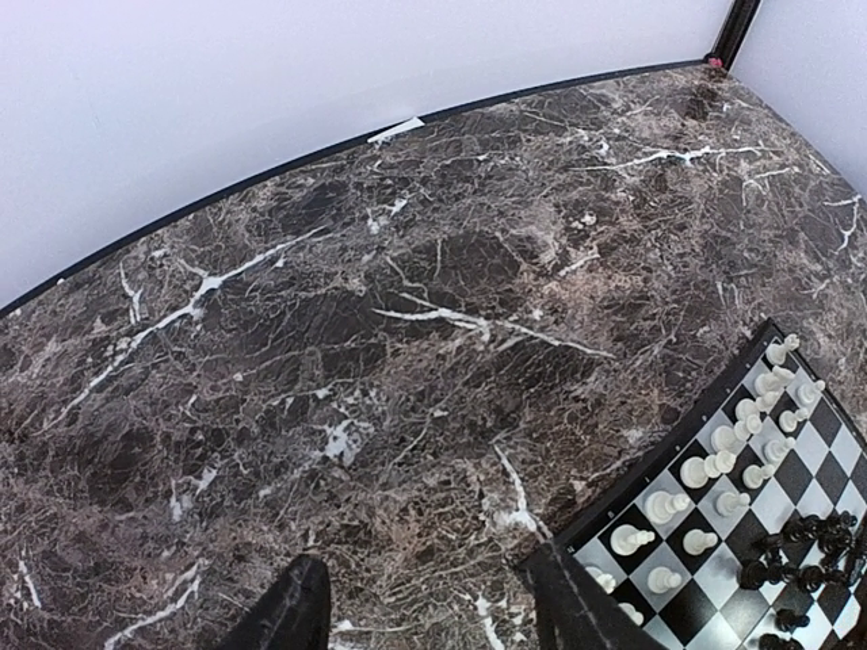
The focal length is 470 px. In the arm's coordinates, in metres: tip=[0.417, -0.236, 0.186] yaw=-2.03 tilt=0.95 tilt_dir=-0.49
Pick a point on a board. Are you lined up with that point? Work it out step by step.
Board: pixel (709, 615)
Going straight down, the gripper lands at: (421, 572)
Offset right in the image ≈ 0.172 m
Offset up in the image ≈ -0.049 m
Image right, in the arm's axes = (cos(yaw), sin(yaw)) = (cos(-2.03), sin(-2.03)) = (-0.443, -0.896)
Image up, in the arm's axes = (-sin(yaw), cos(yaw)) = (0.896, -0.443)
Move = offset right · image right + offset up · image up = 0.172 · (-0.443, -0.896) + (-0.049) · (0.896, -0.443) = (-0.120, -0.132) m
Goal = tip + move = (0.417, -0.236) + (-0.120, -0.132) = (0.297, -0.368) m
Distance to move = √((-0.120)² + (-0.132)²) = 0.178 m
Lined up (within 0.02 m)? 0.178 ≥ 0.02, so no
